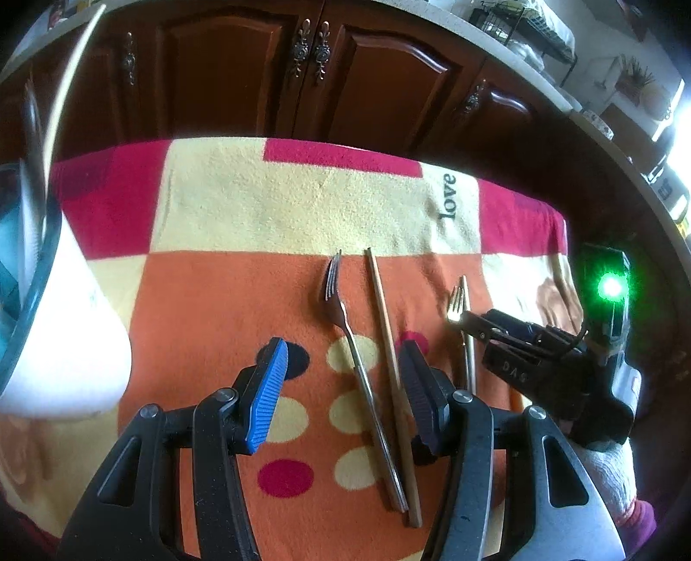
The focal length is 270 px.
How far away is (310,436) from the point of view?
0.489 feet

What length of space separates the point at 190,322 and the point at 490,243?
1.045 ft

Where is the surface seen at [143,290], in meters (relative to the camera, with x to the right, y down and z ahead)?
(-0.151, 0.006, 0.164)

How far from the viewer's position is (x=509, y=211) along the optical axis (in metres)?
0.298

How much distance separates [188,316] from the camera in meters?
0.167

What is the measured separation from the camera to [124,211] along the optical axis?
172mm

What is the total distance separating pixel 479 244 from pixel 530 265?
0.364 feet

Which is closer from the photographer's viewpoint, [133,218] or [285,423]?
[285,423]

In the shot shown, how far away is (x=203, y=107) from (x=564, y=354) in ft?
2.322

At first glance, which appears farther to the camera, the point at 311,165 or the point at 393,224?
the point at 393,224

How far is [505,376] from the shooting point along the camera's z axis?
0.139m

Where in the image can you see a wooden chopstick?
(389,345)

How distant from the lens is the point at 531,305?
276mm

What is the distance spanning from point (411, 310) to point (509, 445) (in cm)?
16.2

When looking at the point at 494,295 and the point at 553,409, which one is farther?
the point at 494,295

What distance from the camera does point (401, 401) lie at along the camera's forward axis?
0.570ft

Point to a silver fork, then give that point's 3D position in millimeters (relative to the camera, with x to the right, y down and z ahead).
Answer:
(346, 328), at (4, 32, 189)

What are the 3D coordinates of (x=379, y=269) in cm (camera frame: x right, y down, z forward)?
(3.4, -1.2, 23.5)

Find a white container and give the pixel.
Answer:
[65,337]

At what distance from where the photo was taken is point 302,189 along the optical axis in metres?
0.223
